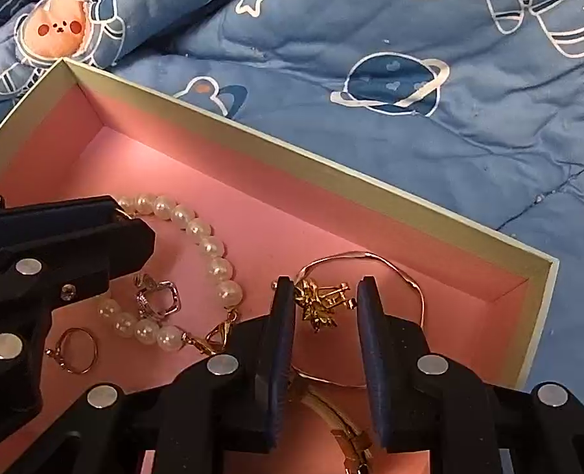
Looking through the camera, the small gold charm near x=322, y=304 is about fourteen centimetres away.
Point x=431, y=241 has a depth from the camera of twelve centimetres.
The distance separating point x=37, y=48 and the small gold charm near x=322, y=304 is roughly nineteen centimetres.
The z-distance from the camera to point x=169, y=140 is fifteen centimetres.
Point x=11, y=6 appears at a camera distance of sixteen centimetres.
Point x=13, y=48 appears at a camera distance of sixteen centimetres.
